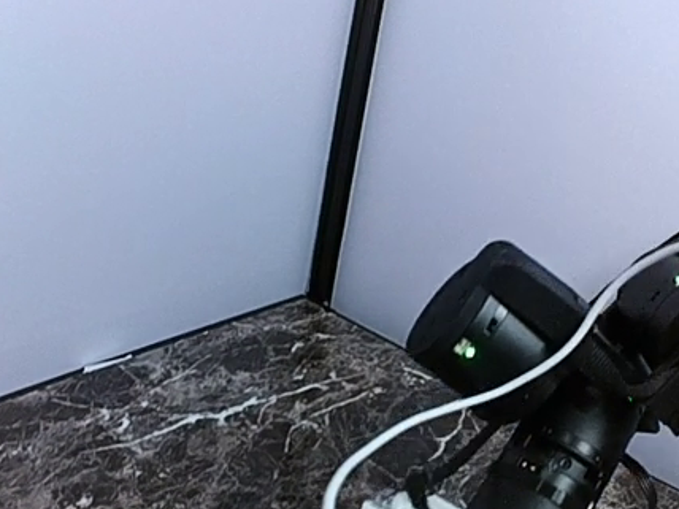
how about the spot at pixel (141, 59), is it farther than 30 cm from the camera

Yes.

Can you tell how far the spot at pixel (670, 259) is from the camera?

~23.6 cm.

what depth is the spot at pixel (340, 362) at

~65.8 cm.

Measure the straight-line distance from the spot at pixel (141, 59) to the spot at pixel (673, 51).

~57.0 cm.

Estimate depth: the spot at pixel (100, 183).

~53.3 cm.

